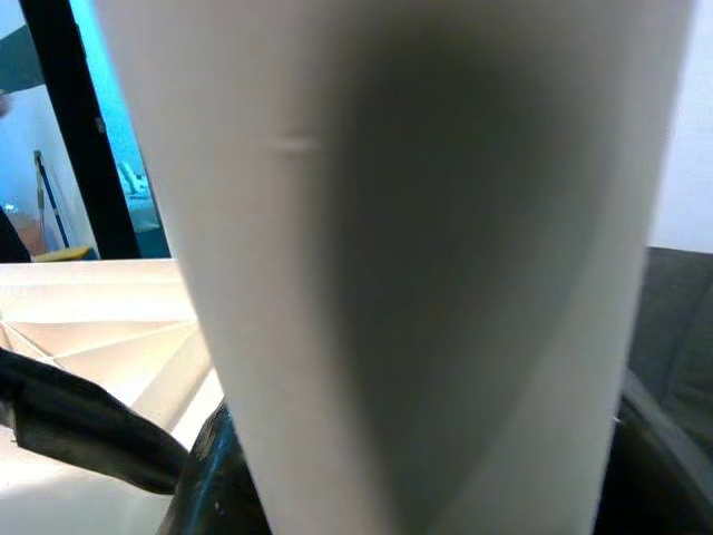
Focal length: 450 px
the surface at x=433, y=126 depth from viewpoint: 3.5 cm
spatial distance the surface at x=433, y=126 to the surface at x=425, y=42: 0.6 cm
the surface at x=485, y=437 distance from viewpoint: 4.9 cm
depth reading for the surface at x=431, y=417: 4.7 cm
the surface at x=425, y=42 depth: 3.3 cm
depth reading for the surface at x=253, y=180: 3.8 cm
